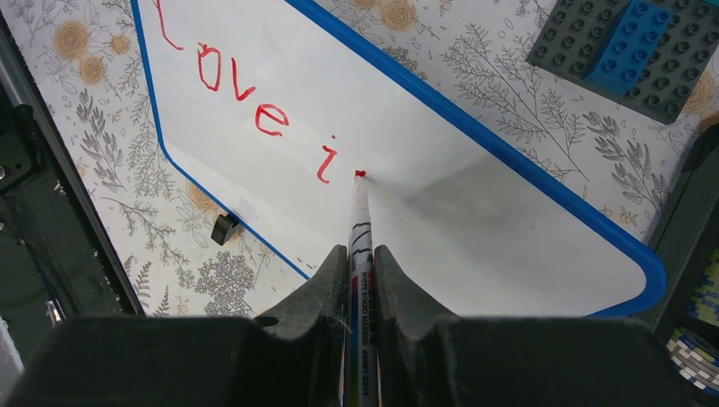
depth of pixel (236, 65)
Report lengths in mm. Roughly is fine.
Answer:
197 mm.
Camera-to-pixel (492, 215) range? Report lengths in mm. Roughly is fine.
Answer:
160 mm.
Kindly provide the distance between pixel (350, 114) and the whiteboard marker near (360, 229). Report lengths in mm. Roughly is fine.
Answer:
56 mm.
How far does the whiteboard marker near (360, 229) lie from the point of view of this shot? Report lengths in mm. Roughly is fine.
Answer:
152 mm.
Pick the farther one: pixel (350, 114) or pixel (264, 276).
Answer:
Pixel (264, 276).
Give me the depth of pixel (560, 168). Report lengths in mm. Roughly is fine.
Answer:
310 mm.
I need to know if pixel (521, 231) is closer than 110 mm to the camera. True or false?
Answer:
False.
Please report the distance between the lens and pixel (506, 219). Report lengths in mm. Roughly is fine.
Answer:
156 mm.
